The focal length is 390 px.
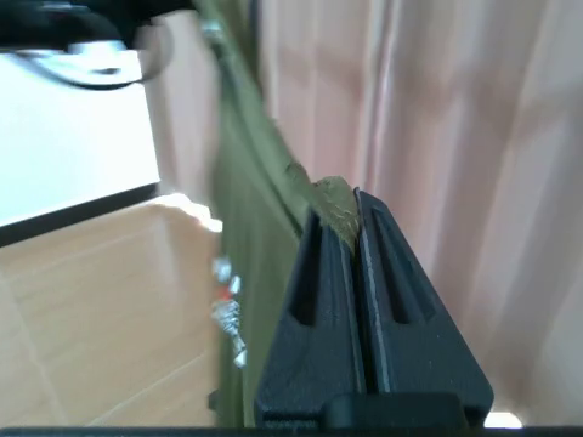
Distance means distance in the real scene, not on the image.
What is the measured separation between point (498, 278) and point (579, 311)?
161mm

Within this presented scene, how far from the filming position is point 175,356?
118.3cm

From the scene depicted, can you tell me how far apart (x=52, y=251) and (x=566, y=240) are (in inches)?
70.27

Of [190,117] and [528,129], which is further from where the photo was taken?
[190,117]

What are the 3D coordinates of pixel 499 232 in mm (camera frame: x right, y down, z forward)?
(431, 29, 790)

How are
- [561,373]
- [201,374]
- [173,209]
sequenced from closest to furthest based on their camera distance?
[561,373], [201,374], [173,209]

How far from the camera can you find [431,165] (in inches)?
32.76

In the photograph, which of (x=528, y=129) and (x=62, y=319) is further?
(x=62, y=319)

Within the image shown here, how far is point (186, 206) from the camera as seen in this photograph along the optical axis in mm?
1754

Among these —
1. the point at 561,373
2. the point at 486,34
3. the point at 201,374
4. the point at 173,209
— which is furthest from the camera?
the point at 173,209

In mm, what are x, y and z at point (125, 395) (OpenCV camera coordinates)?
(-451, 482, 1098)

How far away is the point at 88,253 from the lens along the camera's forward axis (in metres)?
1.649

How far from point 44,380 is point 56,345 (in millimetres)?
122

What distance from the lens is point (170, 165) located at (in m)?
1.634

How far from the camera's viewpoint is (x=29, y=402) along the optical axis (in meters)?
1.116

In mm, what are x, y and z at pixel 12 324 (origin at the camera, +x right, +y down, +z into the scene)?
(-919, 351, 1353)

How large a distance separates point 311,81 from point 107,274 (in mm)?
1086

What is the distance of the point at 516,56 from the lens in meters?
0.626

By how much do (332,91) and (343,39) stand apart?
0.378 feet

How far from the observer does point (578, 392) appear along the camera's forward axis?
81.5 cm

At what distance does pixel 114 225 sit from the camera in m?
1.807

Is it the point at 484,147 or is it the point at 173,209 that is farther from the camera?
the point at 173,209

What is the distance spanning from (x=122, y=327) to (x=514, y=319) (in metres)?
1.144
